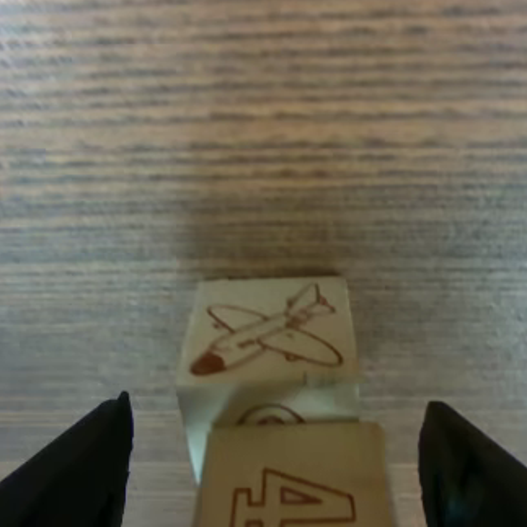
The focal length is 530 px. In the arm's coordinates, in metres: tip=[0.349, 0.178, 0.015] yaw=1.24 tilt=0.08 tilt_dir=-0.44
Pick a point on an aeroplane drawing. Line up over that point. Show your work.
Aeroplane drawing: at (260, 333)
Where the gripper would land: (276, 330)
Error right in the picture ≈ -0.003 m
Error up in the picture ≈ 0.017 m
Picture right, in the arm's axes = (cos(yaw), sin(yaw)) = (cos(1.24), sin(1.24)) = (0.325, 0.946)
Picture up, in the arm's axes = (-sin(yaw), cos(yaw)) = (-0.946, 0.325)
Move = error right * picture right + error up * picture up = -0.003 * (0.325, 0.946) + 0.017 * (-0.946, 0.325) = (-0.017, 0.003) m
Target = tip + move = (0.349, 0.178) + (-0.017, 0.003) = (0.332, 0.181) m
Length of the move = sqrt((-0.017)^2 + 0.003^2) = 0.017 m
Already lined up (within 0.02 m)? 0.017 < 0.02, so yes
